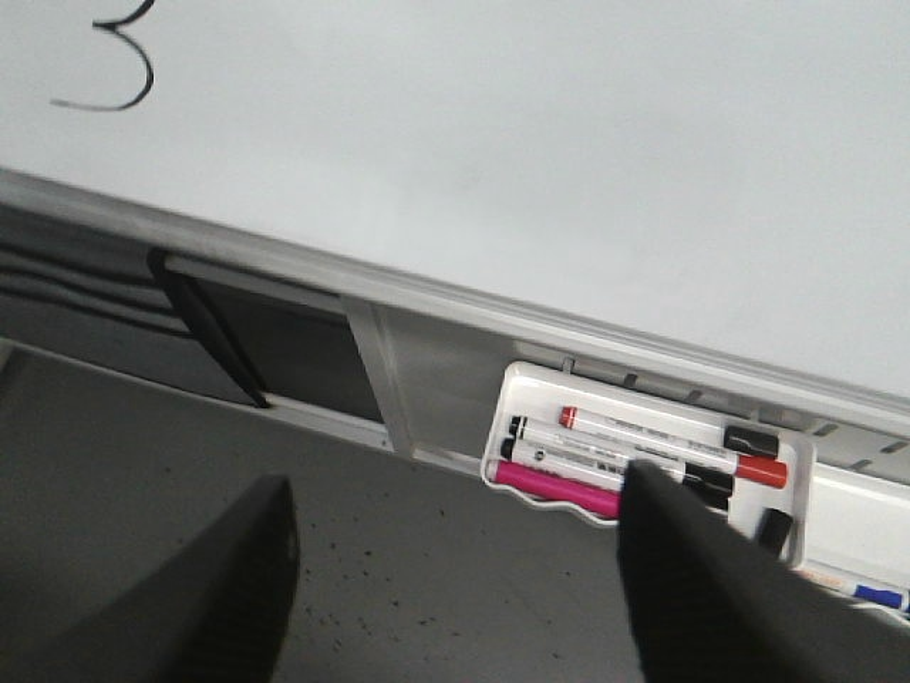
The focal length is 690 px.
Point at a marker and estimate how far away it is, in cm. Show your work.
Position in the image: (762, 470)
Edges: (560, 415), (787, 477)
Size in the image = √((787 − 560)² + (477 − 415)²) = 235 px
Actual size ≈ 14.5 cm
Distance from the camera = focal length × actual size ÷ size in the image = 690 × 14.5 ÷ 235 = 42.6 cm
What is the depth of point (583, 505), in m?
0.433
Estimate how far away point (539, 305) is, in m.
0.325
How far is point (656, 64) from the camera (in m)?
0.259
